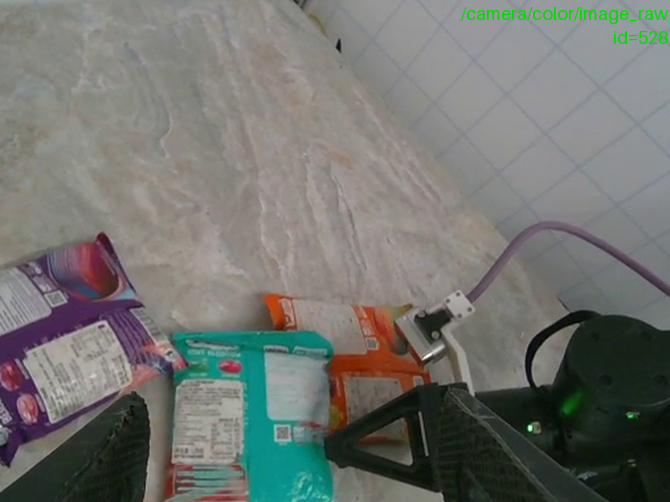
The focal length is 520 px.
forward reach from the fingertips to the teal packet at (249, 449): 186 mm
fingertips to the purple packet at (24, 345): 286 mm
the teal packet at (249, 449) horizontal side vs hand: left
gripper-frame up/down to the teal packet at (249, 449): 225 mm down
